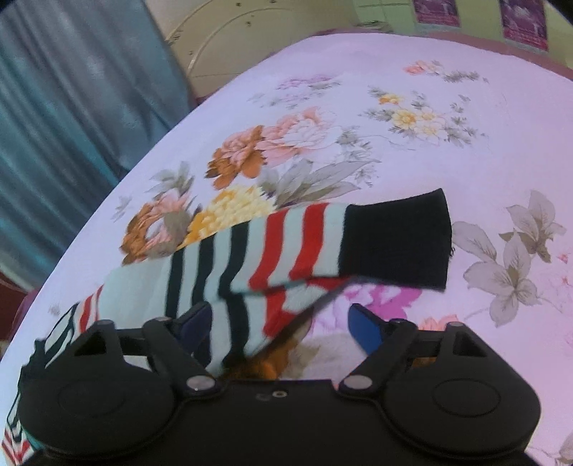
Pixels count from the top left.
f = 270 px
Depth comparison of the pale floral sheet at x=394, y=118 and pixel x=312, y=232: the farther is the pale floral sheet at x=394, y=118.
Out of pixel x=57, y=271 and the black cuff at x=398, y=240, closest to the camera is the black cuff at x=398, y=240.
From pixel x=352, y=344 to the black cuff at x=398, y=240 it is 76 millimeters.
When the striped sleeve at x=272, y=251 and pixel x=352, y=344 are compared by distance to the camera, the closer is pixel x=352, y=344.
Measured from the camera, the farther of pixel x=218, y=356 and pixel x=332, y=168 is pixel x=332, y=168.
In terms of distance to the camera, between pixel x=69, y=121 and pixel x=176, y=92 the larger belongs to pixel x=176, y=92.
Taking depth into account, the striped sleeve at x=272, y=251 and the pale floral sheet at x=394, y=118 are 203 millimeters apart.
